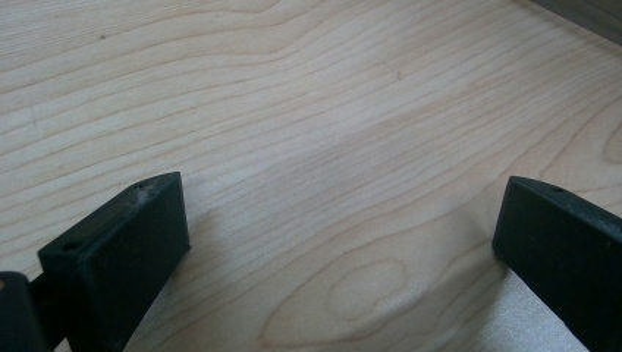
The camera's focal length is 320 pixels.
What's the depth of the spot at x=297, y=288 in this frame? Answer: 9.2 cm
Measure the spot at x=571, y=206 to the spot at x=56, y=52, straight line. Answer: 18.0 cm
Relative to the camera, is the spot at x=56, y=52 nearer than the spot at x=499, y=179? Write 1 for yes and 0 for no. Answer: 0
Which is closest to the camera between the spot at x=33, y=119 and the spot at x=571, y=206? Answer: the spot at x=571, y=206
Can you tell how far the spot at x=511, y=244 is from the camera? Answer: 8.0 cm
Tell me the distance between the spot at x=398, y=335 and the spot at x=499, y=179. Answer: 6.2 cm
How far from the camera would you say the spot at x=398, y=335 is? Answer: 8.7 cm
